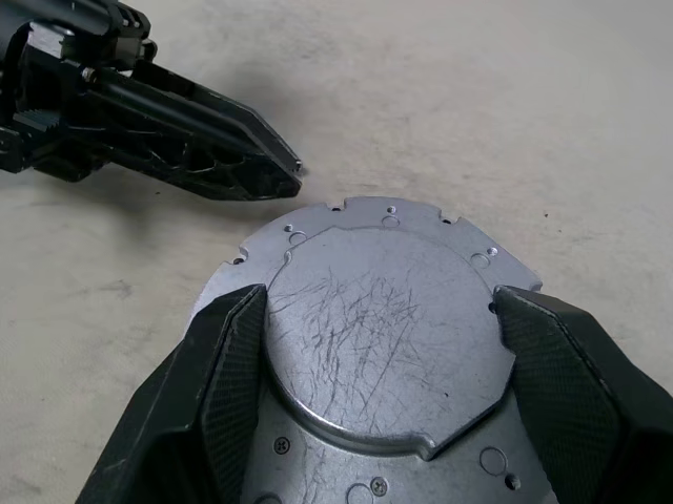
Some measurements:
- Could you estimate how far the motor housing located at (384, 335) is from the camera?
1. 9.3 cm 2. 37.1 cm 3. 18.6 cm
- 1
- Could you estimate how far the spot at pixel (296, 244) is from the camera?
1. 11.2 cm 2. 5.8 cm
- 1
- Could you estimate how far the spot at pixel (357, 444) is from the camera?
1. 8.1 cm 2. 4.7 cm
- 1
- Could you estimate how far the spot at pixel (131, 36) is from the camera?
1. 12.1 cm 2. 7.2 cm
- 1
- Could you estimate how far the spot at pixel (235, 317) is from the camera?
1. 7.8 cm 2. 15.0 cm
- 1
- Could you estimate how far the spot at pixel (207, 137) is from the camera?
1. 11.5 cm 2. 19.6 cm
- 1
